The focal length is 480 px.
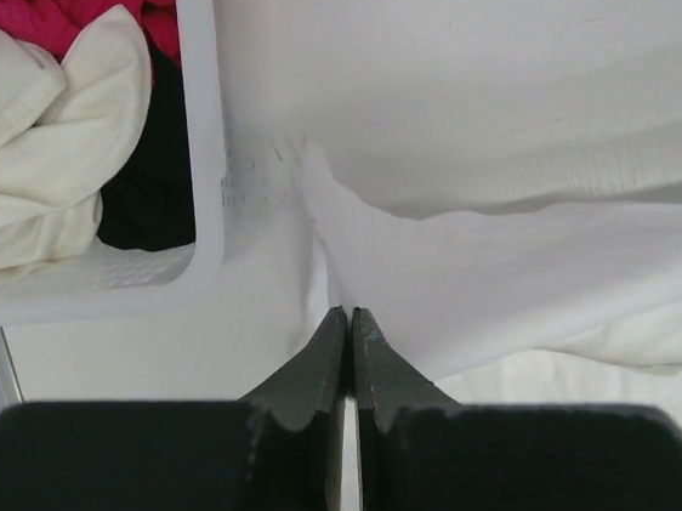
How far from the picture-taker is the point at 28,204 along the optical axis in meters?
0.27

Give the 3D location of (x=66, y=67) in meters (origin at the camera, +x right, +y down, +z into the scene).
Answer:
(-0.154, -0.105, 0.270)

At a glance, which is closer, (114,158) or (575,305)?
(575,305)

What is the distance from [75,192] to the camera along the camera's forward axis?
27.6cm

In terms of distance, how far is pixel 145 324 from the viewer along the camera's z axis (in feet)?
1.17

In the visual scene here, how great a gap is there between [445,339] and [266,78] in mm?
205

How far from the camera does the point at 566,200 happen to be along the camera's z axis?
28.2 centimetres

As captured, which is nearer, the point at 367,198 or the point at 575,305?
the point at 575,305

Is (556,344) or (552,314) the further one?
(556,344)

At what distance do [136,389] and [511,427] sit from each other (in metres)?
0.38

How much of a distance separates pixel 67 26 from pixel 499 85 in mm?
249

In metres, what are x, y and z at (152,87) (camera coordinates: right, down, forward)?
(-0.110, -0.098, 0.281)

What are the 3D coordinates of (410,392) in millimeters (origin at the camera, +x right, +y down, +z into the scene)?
(12, 23, 81)

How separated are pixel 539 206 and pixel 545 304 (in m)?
0.08

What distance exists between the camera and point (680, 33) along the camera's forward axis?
0.856 ft

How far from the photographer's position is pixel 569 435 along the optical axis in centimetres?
3.2

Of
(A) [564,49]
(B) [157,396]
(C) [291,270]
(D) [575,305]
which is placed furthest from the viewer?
(B) [157,396]

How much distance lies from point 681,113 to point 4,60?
37.2cm

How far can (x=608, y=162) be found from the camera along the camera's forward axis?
0.903 ft

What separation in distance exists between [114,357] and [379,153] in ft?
0.83

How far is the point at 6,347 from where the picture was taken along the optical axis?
0.39 metres

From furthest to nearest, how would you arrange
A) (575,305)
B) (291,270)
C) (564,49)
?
1. (291,270)
2. (564,49)
3. (575,305)

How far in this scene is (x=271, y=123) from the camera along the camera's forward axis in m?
0.32
